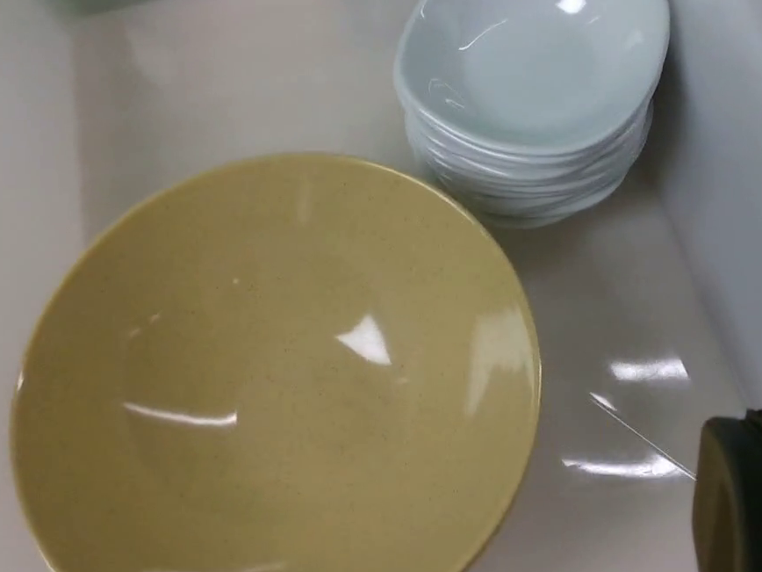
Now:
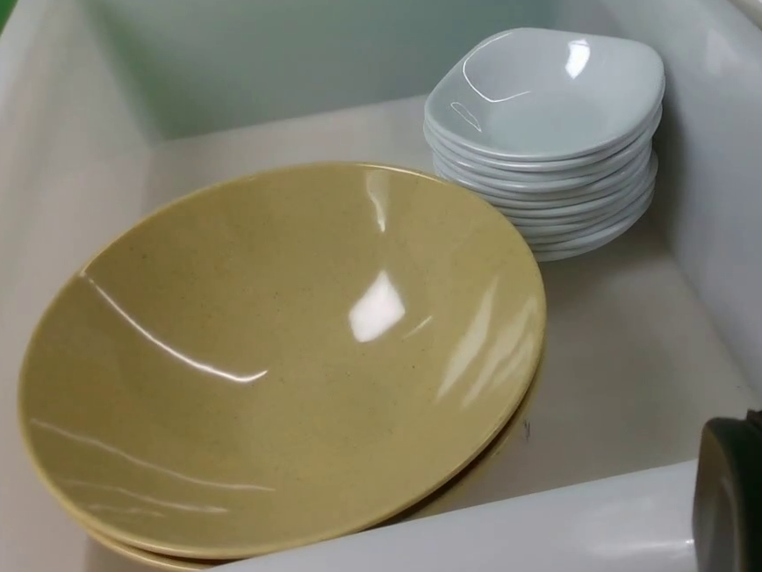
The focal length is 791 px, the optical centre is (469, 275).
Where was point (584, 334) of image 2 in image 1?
[567, 298]
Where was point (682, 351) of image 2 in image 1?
[664, 318]
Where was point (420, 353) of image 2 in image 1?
[405, 355]
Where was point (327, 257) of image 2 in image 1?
[300, 251]
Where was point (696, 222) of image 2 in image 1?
[690, 185]
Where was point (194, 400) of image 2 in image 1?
[181, 419]
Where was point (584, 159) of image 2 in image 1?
[577, 155]
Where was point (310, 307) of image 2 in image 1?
[286, 300]
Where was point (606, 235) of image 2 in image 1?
[593, 200]
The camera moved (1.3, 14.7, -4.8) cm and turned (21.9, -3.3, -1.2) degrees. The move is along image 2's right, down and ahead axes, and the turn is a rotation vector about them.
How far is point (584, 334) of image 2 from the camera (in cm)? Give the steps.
In image 1: (567, 298)
Lens distortion: small
Without the rotation = (567, 298) rotated by (-21.9, 3.3, 1.2) degrees = (621, 625)
Disparity in y = 625 - 334 = 291 px
Pixels from centre = 625 - 275 = 350 px
Depth = (focal length * move down - pixels from centre * move ahead) / disparity = (791 * 14.7 - 350 * (-4.8)) / 291 = (11627.7 - (-1680)) / 291 = 13307.7 / 291 = 45.7 cm
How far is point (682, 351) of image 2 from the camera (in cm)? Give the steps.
In image 1: (664, 318)
Lens distortion: small
Without the rotation = (664, 318) rotated by (-21.9, 3.3, 1.2) degrees = (732, 653)
Disparity in y = 653 - 351 = 302 px
Pixels from centre = 653 - 275 = 378 px
Depth = (focal length * move down - pixels from centre * move ahead) / disparity = (791 * 14.7 - 378 * (-4.8)) / 302 = (11627.7 - (-1814.4)) / 302 = 13442.1 / 302 = 44.5 cm
